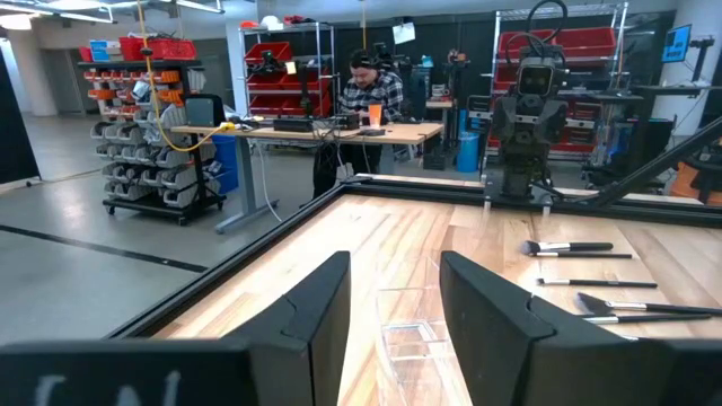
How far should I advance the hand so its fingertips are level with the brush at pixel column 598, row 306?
25.0 cm
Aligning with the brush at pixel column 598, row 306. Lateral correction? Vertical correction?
right: 25.3 cm / down: 19.0 cm
